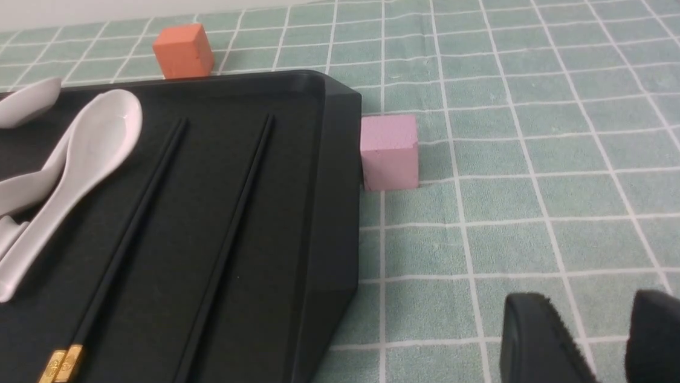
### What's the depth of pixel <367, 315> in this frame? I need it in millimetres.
Estimated at 290 mm.

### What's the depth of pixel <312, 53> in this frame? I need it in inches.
About 20.8 in from the camera.

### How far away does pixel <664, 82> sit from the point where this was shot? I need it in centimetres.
41.3 cm from the camera.

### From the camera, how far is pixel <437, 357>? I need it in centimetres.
Depth: 26.4 cm.

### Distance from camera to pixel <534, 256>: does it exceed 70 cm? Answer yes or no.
No.

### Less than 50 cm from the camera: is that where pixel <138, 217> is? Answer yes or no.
Yes.

